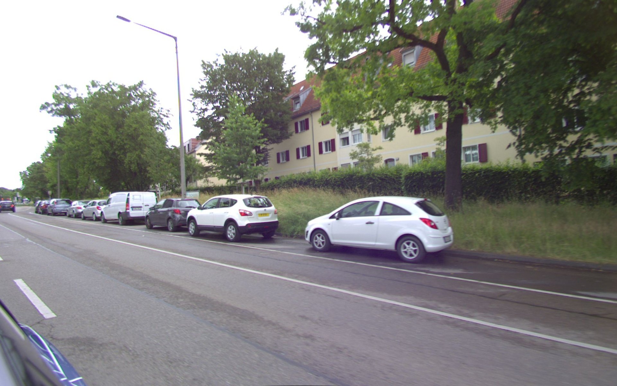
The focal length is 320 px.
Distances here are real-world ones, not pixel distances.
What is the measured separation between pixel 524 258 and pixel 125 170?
114 ft

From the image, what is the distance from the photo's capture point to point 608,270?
623 centimetres

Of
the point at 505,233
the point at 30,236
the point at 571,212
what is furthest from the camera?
the point at 30,236

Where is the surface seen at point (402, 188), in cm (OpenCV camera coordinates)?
(721, -26, 2348)

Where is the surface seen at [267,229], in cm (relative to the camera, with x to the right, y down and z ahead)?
(-123, 125, 1099)

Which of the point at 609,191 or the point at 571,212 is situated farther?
the point at 609,191

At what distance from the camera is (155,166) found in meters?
32.2

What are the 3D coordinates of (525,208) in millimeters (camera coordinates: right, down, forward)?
(8259, 619, 11924)

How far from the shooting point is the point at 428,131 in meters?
25.5

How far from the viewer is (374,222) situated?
25.1 ft

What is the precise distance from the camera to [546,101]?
7789 millimetres

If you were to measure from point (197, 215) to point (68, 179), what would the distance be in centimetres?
5514

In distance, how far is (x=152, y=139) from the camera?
1359 inches

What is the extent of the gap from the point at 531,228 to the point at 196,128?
99.7 ft

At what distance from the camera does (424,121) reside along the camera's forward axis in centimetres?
1091

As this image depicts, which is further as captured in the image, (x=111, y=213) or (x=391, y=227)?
(x=111, y=213)

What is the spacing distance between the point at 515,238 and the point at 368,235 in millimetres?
3829

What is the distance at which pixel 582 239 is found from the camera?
7402 mm

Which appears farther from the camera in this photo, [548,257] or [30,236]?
[30,236]

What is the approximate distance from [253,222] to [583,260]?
8.45 meters

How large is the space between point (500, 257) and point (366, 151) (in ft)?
55.5

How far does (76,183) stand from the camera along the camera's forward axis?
2206 inches

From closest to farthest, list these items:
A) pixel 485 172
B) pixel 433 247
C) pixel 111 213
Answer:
pixel 433 247, pixel 485 172, pixel 111 213
